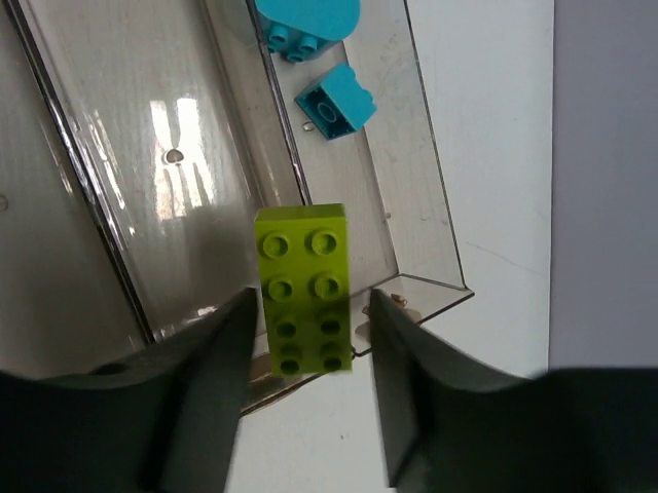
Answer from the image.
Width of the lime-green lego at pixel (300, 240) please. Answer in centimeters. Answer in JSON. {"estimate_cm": 3.0}
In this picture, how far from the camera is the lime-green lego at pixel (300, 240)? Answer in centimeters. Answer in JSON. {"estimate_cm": 13.6}
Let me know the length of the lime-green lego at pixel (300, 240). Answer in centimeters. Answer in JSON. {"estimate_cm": 6.3}
